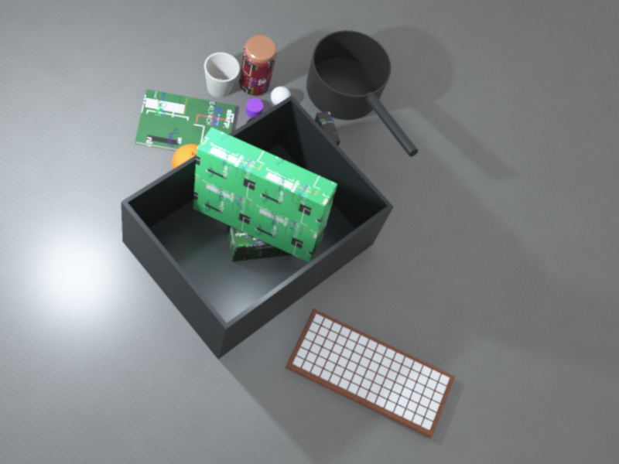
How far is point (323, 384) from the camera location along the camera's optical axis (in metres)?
1.71

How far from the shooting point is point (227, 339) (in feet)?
5.34

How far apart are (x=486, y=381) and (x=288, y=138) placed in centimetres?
62.5

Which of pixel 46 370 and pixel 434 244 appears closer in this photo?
pixel 46 370

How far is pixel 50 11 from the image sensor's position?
1.98m

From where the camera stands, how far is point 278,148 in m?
1.92

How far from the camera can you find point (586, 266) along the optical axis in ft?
6.33

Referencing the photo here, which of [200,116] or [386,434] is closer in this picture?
[386,434]

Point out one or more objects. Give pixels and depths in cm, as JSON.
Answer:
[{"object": "keyboard", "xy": [371, 373], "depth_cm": 172.9}, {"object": "ball", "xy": [279, 94], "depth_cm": 193.7}]

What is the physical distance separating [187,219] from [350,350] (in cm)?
41.4

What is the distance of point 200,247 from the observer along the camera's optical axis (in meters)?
1.80

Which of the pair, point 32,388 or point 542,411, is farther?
point 542,411

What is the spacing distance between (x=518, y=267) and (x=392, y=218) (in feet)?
0.92

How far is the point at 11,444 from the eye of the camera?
1.58 meters

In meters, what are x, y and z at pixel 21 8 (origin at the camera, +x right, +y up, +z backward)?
(-0.619, 0.480, -1.970)

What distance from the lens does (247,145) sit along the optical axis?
162.3cm

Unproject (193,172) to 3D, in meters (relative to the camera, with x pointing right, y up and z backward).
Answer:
(-0.218, 0.113, -1.729)

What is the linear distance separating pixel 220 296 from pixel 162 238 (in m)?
0.17
